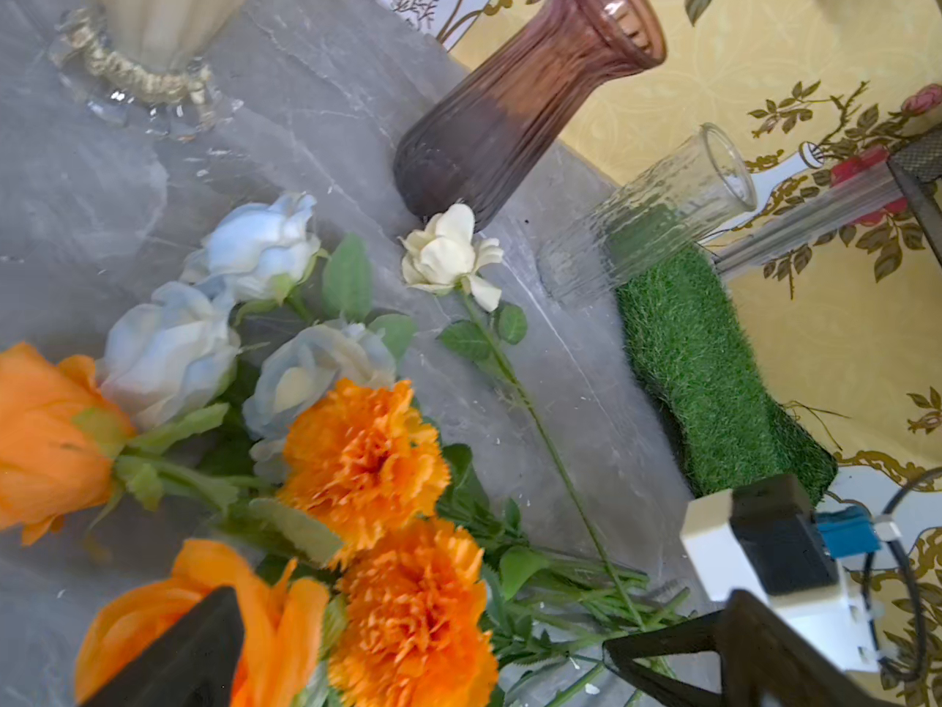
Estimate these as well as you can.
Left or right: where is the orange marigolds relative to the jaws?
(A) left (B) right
A
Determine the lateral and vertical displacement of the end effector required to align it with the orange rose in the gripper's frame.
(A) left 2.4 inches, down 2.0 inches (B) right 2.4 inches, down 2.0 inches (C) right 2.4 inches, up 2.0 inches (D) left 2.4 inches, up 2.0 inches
A
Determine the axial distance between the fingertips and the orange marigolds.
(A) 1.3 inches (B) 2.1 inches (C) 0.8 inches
B
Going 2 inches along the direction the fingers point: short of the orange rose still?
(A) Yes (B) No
B
